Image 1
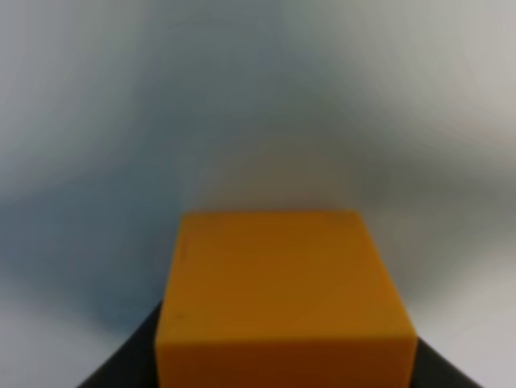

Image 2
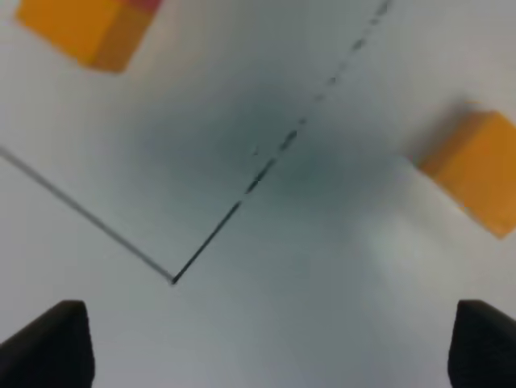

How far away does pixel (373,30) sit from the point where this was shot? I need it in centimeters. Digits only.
24
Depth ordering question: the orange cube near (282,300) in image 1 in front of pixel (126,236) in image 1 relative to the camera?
Yes.
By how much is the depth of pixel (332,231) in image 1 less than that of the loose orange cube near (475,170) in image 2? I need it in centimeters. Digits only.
12
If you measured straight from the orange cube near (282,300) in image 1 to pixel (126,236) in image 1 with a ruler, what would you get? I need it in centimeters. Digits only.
5
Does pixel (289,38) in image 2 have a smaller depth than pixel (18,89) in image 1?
No.
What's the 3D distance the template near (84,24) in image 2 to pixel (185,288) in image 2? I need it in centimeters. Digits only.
15
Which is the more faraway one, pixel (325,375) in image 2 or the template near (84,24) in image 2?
pixel (325,375) in image 2
